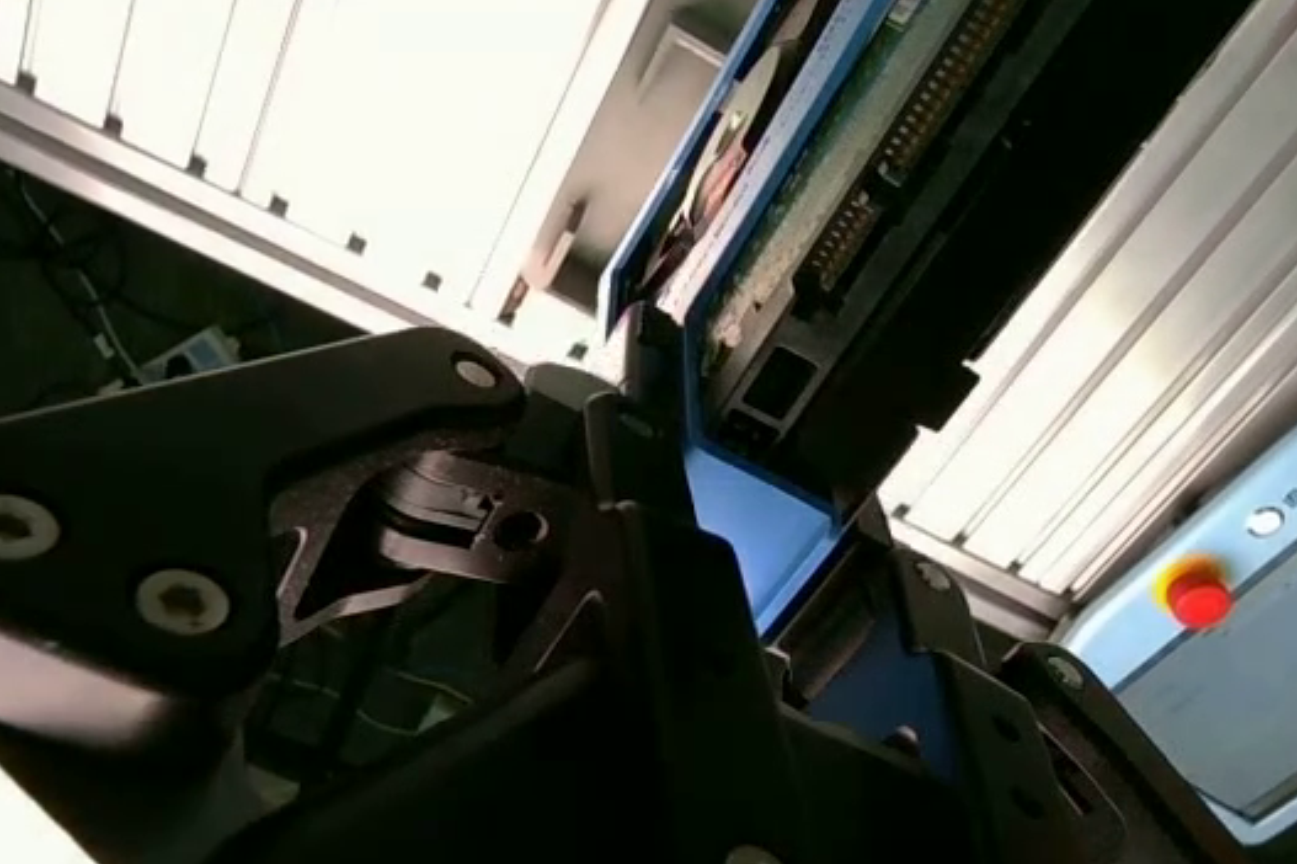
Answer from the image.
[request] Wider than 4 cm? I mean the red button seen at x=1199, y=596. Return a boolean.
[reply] False
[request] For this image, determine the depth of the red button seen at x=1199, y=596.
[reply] 50.0 cm
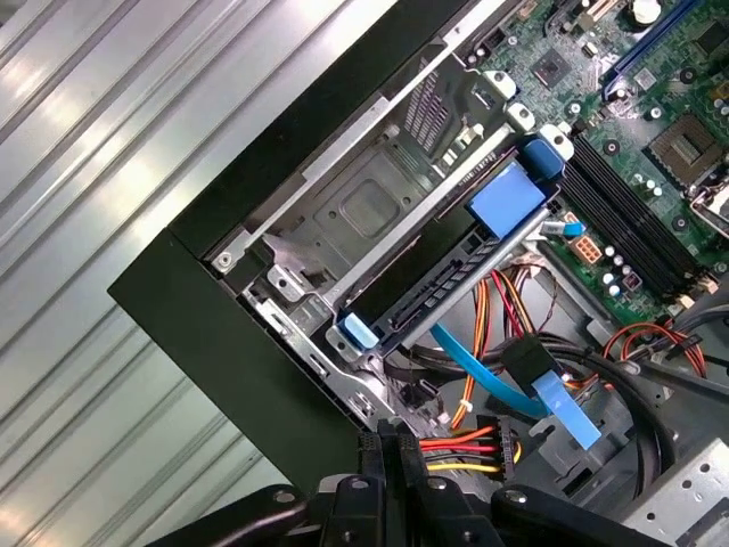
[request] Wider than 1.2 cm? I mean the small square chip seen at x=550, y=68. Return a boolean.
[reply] True
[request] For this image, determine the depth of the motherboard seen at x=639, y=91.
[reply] 32.4 cm
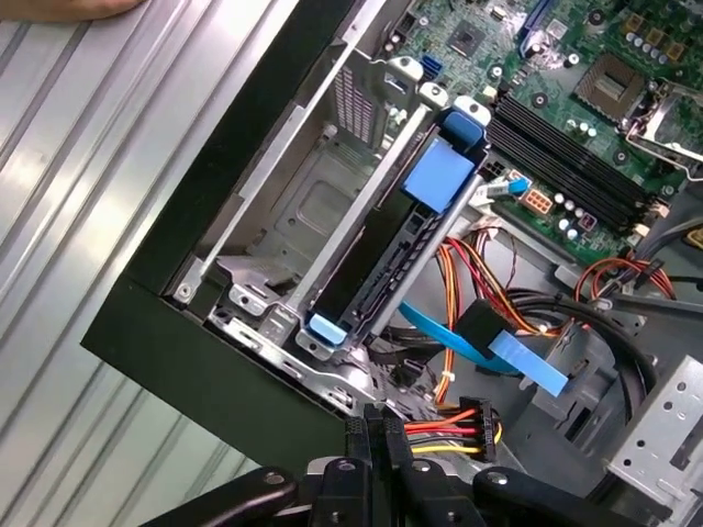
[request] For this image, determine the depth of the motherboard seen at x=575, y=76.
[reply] 32.5 cm
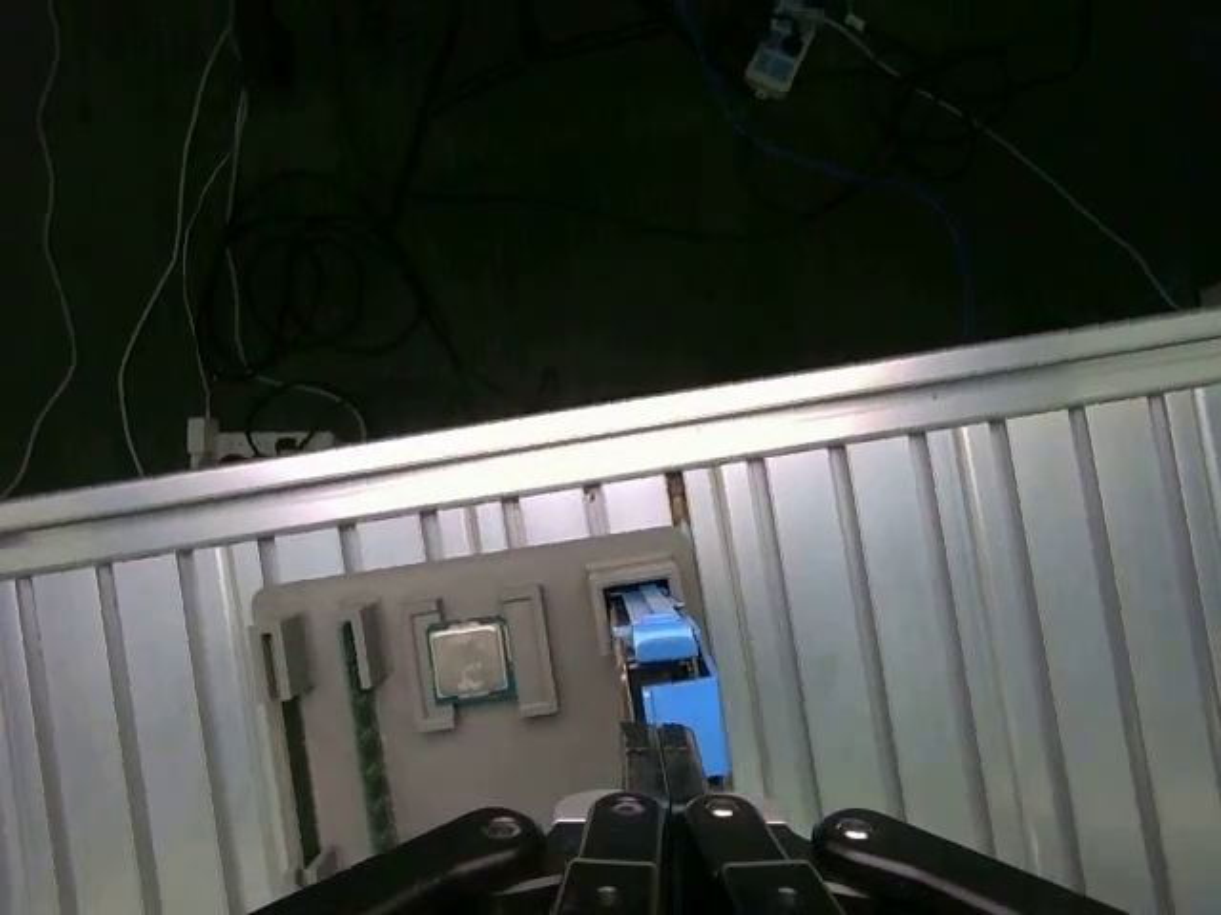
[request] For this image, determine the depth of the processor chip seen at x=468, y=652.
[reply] 34.0 cm
